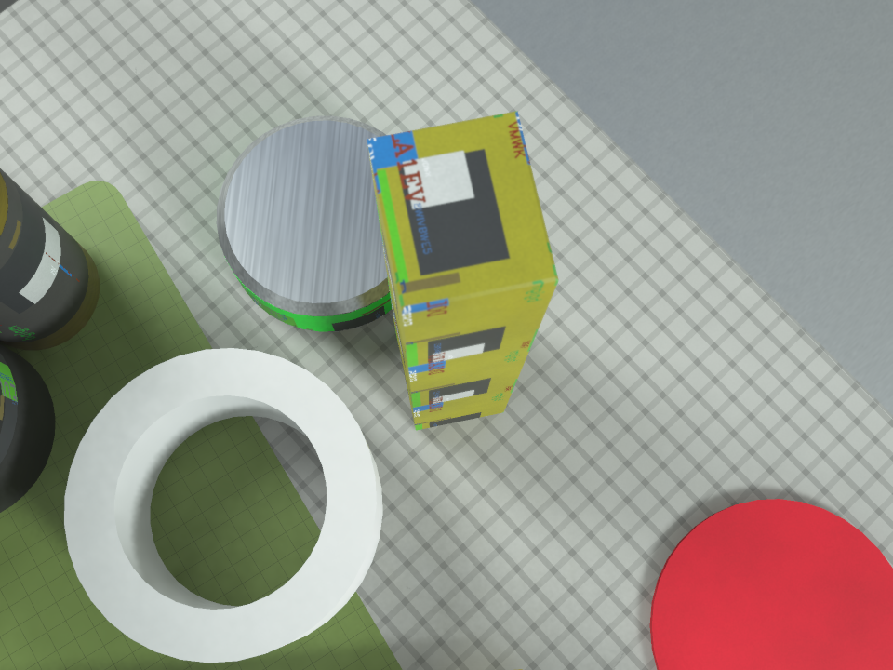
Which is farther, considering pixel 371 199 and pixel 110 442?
pixel 371 199

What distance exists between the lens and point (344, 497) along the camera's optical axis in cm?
37.0

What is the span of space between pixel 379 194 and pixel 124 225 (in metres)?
0.236

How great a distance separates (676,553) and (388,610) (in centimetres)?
11.7

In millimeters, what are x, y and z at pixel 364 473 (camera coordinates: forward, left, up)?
(373, 30, -50)

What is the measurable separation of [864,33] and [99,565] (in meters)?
1.408

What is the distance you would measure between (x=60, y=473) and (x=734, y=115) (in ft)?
3.972

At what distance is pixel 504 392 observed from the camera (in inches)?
14.85

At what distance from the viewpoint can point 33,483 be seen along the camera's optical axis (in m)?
0.417

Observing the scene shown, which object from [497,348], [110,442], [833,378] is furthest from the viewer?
[833,378]

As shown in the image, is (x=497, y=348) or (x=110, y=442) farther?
(x=110, y=442)

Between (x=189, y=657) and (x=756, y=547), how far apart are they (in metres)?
0.222

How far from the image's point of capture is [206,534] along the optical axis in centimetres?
41.4

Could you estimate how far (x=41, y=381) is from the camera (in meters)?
0.423

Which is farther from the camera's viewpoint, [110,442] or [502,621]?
[502,621]

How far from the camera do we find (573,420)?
42.7cm

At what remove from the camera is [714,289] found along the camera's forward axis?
0.441m

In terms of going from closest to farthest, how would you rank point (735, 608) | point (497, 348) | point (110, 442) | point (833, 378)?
1. point (497, 348)
2. point (110, 442)
3. point (735, 608)
4. point (833, 378)

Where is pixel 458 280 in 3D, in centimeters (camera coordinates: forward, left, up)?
(23.8, -0.3, 1.3)

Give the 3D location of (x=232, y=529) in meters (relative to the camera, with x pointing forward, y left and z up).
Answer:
(0.415, 0.086, -0.078)

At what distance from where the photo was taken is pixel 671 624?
1.327ft

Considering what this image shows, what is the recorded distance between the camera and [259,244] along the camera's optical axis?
1.333 feet
